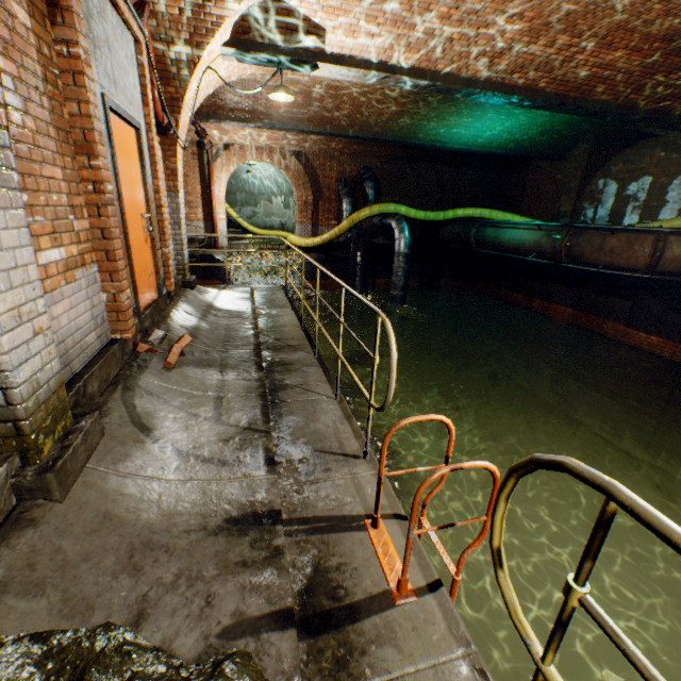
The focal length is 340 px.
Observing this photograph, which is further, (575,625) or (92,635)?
(575,625)

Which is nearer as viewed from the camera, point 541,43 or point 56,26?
point 56,26

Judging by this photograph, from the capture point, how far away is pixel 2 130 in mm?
1633

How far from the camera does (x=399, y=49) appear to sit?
219 inches

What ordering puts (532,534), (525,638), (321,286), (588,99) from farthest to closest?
1. (321,286)
2. (532,534)
3. (588,99)
4. (525,638)

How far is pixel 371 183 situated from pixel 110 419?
14774 mm

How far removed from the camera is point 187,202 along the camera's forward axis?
1442 cm

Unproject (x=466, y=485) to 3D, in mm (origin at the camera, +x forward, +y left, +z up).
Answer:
(9867, -3654, -4209)

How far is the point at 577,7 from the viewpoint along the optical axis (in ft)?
15.3

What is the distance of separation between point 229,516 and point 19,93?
2949 mm

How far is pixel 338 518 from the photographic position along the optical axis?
2.33 meters

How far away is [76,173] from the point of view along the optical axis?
279cm

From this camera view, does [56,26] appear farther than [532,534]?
No

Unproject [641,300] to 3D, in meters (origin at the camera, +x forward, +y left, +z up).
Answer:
(9.52, -8.41, 1.12)

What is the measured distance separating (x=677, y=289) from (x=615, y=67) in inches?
296

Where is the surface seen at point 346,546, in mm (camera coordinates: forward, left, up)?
(2141, -37, -1294)

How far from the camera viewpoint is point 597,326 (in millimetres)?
10844

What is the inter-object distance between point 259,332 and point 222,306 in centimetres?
152

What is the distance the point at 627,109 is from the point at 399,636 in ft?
34.2

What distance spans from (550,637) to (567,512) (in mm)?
10257

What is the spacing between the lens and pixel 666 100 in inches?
281

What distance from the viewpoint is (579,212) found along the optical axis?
13.6m

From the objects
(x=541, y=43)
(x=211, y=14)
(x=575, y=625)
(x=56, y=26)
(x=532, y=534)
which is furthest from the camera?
(x=532, y=534)
